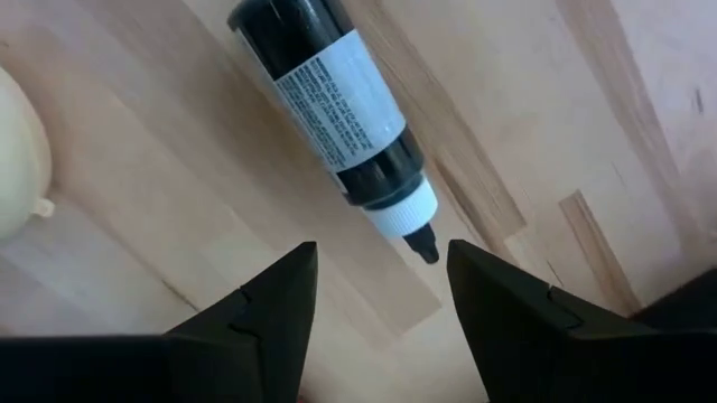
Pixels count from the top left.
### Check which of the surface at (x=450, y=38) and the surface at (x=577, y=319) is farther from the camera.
The surface at (x=450, y=38).

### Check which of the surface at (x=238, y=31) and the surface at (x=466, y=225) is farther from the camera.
The surface at (x=466, y=225).

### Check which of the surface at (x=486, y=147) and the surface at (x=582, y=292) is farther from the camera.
The surface at (x=582, y=292).

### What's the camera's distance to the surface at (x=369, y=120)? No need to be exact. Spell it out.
One hundred nineteen millimetres.

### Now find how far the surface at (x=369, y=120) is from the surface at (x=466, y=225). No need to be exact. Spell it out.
Eighty-three millimetres.

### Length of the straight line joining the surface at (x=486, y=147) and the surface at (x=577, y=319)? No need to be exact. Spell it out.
One hundred nine millimetres.

